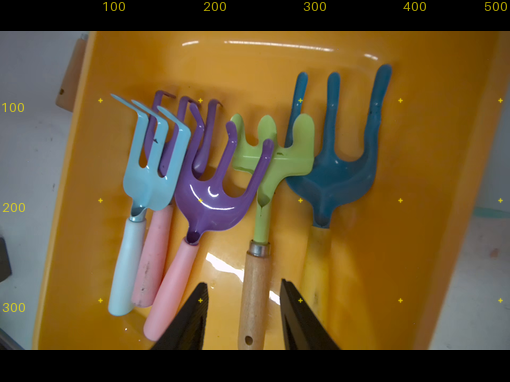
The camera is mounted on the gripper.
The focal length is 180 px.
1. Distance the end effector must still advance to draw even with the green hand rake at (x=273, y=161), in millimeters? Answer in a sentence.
For the fingertips to be even with the green hand rake at (x=273, y=161), the arm must advance 83 mm.
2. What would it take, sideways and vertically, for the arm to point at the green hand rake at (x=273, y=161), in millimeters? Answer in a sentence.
Centering the claw on the green hand rake at (x=273, y=161) means moving it 20 mm right and 41 mm up.
